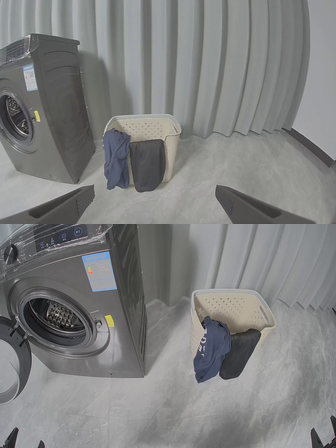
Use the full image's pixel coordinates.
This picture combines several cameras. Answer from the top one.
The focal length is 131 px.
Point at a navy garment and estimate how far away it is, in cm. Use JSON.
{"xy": [116, 159], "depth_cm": 53.6}
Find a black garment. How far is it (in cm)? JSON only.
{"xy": [147, 164], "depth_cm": 59.1}
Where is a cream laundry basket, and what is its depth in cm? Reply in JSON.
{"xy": [161, 130], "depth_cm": 85.0}
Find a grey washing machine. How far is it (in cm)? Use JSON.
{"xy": [55, 130], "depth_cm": 55.1}
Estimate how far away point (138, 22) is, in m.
0.756
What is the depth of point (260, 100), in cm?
102.9
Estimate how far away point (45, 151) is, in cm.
57.8
